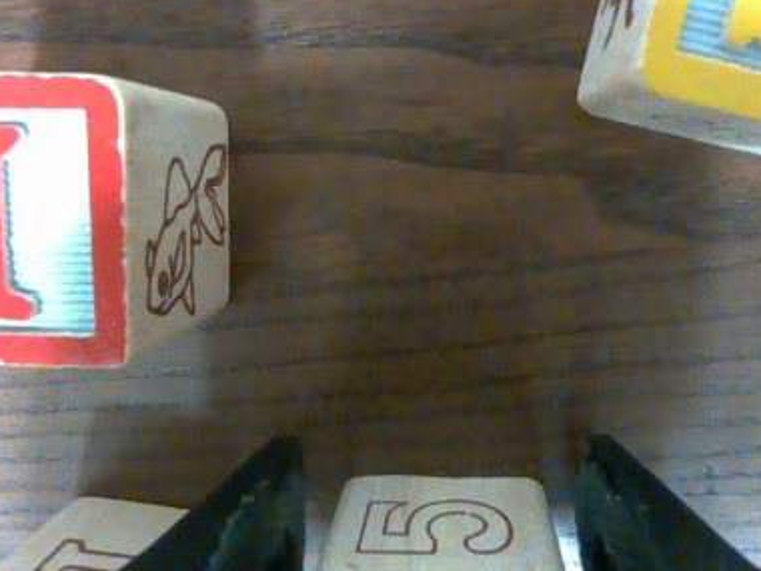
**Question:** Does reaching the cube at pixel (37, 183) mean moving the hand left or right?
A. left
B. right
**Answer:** A

